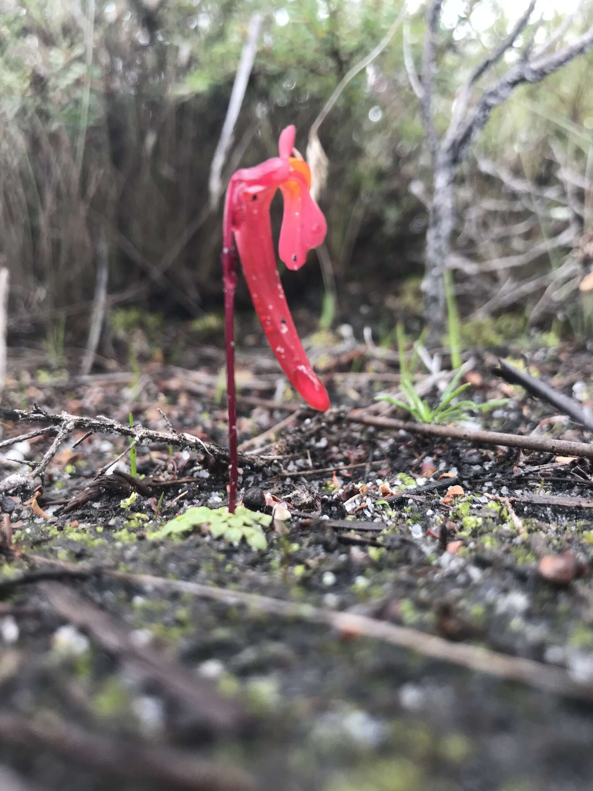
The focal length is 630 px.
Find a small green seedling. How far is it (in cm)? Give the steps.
Position in the image: (443, 405)
Opposite edges: (375, 399), (504, 403)
Span in pixels = √((504 - 375)² + (403 - 399)²) = 129 px
Actual span ≈ 1.9 cm
Distance from the camera = focal length · actual span / span in pixels = 630 · 1.9 / 129 = 9.3 cm
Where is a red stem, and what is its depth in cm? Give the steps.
Position in the image: (230, 365)
Opposite edges: (230, 243), (232, 512)
Span in pixels = √((232 - 230)² + (512 - 243)²) = 269 px
Actual span ≈ 3.0 cm
Distance from the camera = focal length · actual span / span in pixels = 630 · 3.0 / 269 = 7.0 cm
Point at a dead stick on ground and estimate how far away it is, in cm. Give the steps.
Position in the image: (148, 661)
Opposite edges: (40, 583), (241, 725)
Span in pixels = √((241 - 40)² + (725 - 583)²) = 246 px
Actual span ≈ 1.8 cm
Distance from the camera = focal length · actual span / span in pixels = 630 · 1.8 / 246 = 4.6 cm
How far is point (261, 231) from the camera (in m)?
0.07
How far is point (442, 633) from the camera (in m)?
0.05
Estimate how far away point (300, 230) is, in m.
0.08
